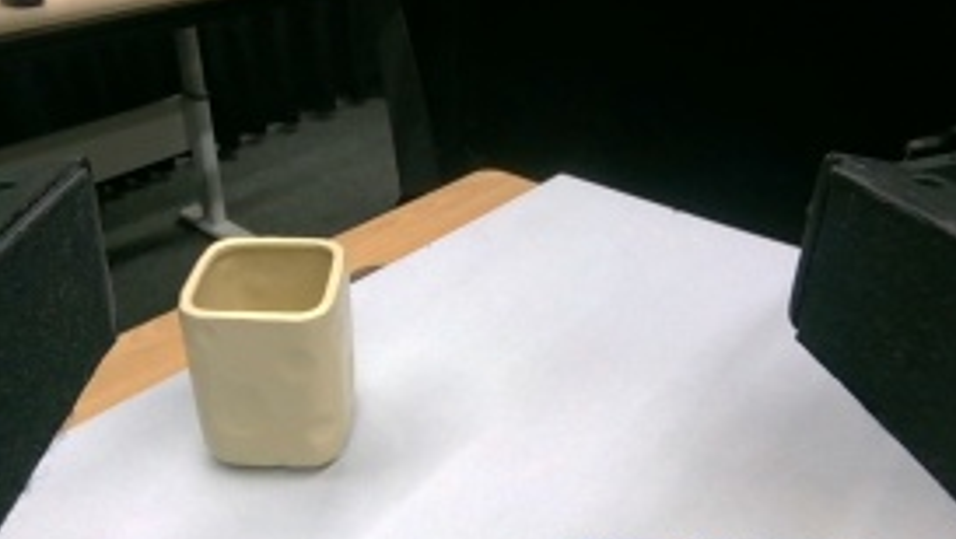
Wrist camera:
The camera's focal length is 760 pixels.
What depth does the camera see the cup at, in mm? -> 392
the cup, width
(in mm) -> 85
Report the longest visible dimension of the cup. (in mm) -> 125
